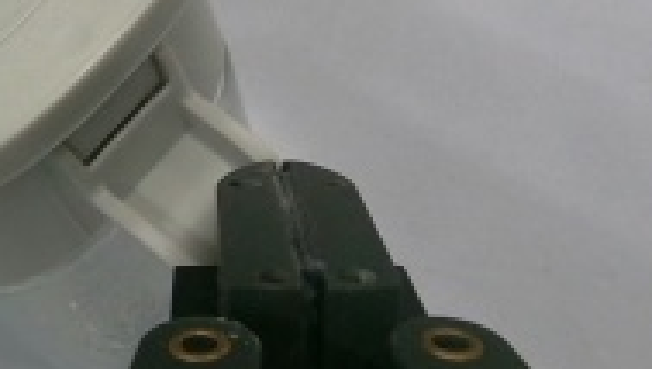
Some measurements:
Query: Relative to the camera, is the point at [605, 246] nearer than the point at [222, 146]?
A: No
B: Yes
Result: A: No
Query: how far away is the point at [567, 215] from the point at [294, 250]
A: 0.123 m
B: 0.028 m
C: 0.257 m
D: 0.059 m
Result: A: 0.123 m
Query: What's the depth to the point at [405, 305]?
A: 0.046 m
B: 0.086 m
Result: B: 0.086 m
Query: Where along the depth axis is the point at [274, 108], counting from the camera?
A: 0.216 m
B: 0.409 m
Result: A: 0.216 m
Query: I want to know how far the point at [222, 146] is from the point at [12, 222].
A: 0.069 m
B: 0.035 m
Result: B: 0.035 m
